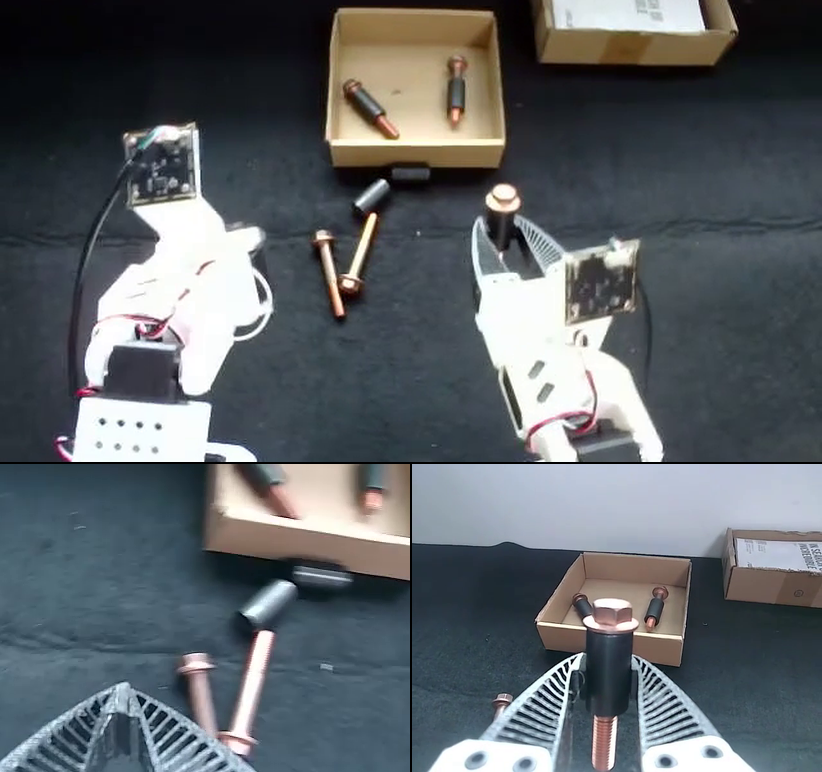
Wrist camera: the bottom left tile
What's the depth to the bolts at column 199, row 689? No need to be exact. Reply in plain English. The distance from the camera to the bolts at column 199, row 689 is 23 cm.
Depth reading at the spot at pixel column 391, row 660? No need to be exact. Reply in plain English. The spot at pixel column 391, row 660 sits 28 cm from the camera.
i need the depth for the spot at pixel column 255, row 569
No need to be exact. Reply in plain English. In this image, the depth of the spot at pixel column 255, row 569 is roughly 28 cm.
